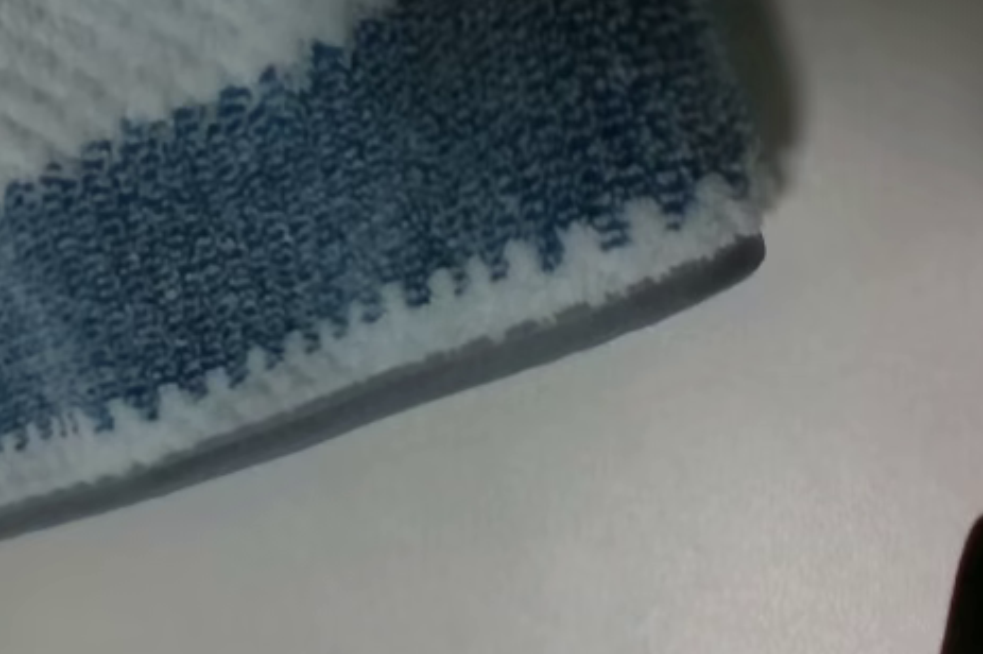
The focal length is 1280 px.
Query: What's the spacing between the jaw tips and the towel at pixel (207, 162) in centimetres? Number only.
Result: 11
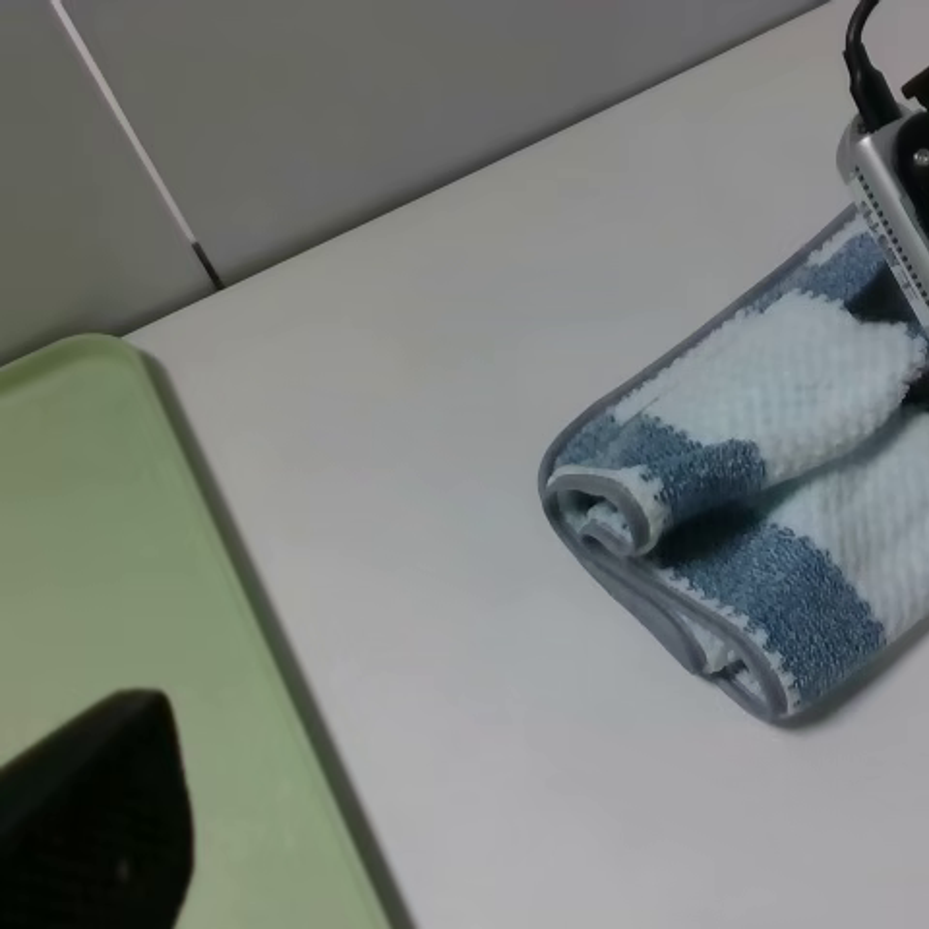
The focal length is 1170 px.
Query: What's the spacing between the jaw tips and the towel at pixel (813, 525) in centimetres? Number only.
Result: 33
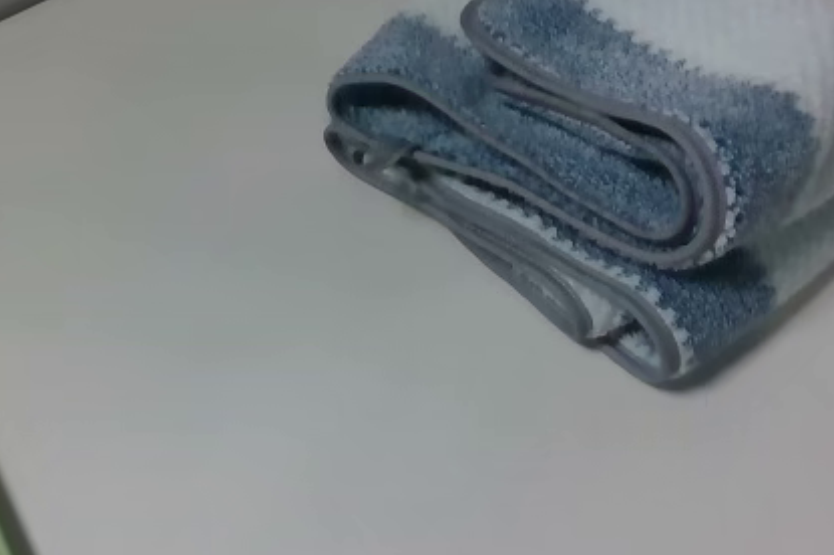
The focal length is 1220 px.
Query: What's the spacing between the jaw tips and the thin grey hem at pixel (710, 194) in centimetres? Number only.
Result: 32
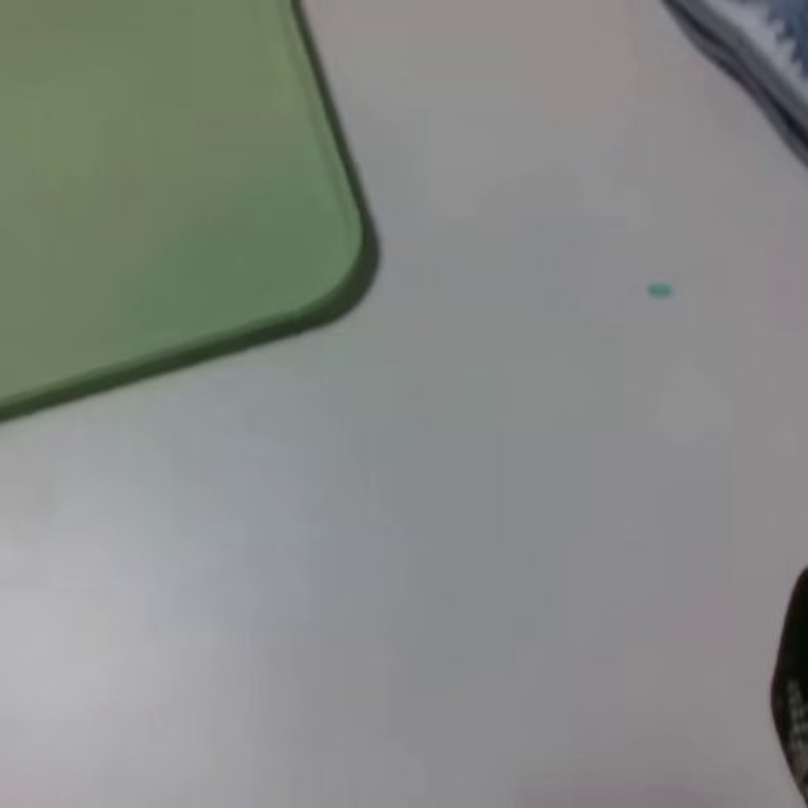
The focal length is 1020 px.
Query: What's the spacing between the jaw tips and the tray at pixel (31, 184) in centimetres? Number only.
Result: 33
